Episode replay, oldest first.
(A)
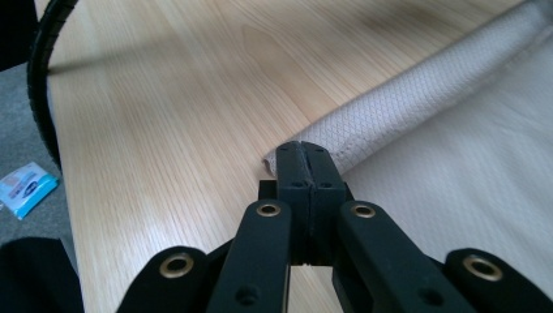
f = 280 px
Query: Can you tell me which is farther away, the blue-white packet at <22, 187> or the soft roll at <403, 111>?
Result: blue-white packet
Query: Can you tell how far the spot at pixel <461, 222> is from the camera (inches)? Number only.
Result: 4.9
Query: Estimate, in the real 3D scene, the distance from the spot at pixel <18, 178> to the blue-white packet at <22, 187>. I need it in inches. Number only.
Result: 1.4
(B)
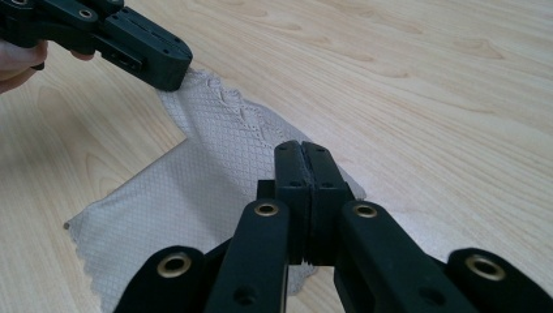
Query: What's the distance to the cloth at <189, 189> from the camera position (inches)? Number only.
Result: 7.5
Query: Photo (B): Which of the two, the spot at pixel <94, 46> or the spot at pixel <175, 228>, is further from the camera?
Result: spot at pixel <175, 228>
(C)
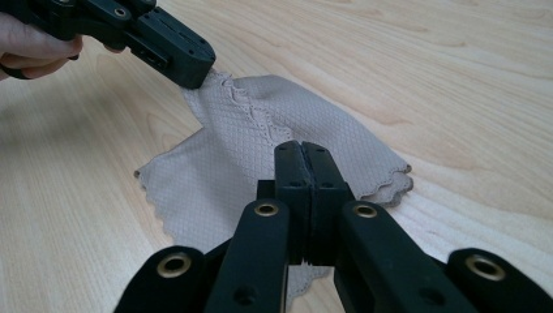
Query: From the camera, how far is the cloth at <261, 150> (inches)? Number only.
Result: 5.3
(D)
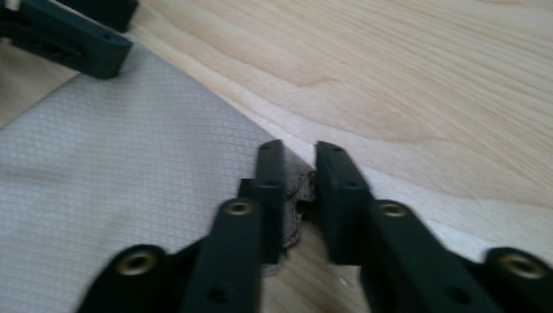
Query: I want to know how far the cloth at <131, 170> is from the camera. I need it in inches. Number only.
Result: 4.1
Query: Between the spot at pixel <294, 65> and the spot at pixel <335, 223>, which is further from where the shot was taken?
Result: spot at pixel <294, 65>
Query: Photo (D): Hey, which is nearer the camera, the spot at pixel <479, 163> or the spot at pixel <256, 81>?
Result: spot at pixel <479, 163>
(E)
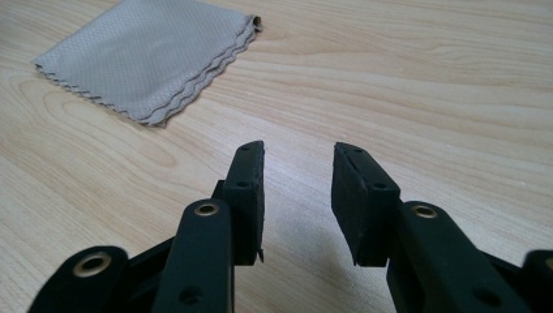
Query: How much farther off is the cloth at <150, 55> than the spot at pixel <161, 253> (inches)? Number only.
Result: 5.7
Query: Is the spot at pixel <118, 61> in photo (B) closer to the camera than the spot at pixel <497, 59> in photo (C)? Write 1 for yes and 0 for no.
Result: 1
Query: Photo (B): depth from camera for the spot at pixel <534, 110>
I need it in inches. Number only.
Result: 7.6
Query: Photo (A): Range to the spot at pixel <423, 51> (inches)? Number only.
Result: 7.4
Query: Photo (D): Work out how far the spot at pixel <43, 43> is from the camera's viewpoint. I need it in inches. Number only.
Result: 4.6
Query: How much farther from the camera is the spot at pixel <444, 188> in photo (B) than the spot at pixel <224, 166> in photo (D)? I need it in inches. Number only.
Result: 2.7
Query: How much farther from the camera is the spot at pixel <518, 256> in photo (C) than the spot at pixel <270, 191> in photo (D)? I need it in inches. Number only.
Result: 2.5
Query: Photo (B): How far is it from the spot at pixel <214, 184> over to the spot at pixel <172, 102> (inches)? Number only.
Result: 2.3
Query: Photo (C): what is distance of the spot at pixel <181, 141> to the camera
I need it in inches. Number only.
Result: 8.2
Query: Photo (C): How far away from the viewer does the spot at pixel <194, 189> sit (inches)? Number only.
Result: 7.3
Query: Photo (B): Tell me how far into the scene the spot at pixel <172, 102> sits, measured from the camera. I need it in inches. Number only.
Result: 6.2
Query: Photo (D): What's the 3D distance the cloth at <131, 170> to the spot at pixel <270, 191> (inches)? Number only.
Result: 2.4
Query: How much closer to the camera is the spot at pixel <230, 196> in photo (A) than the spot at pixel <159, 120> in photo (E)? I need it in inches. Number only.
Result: 1.1
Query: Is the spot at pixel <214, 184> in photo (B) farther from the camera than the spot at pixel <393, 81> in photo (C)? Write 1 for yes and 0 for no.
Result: 0
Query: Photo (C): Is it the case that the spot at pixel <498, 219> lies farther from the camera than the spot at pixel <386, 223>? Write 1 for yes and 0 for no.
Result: 1
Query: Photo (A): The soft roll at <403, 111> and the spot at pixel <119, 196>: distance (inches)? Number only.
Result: 6.1
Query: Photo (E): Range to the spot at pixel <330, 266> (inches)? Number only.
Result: 4.5
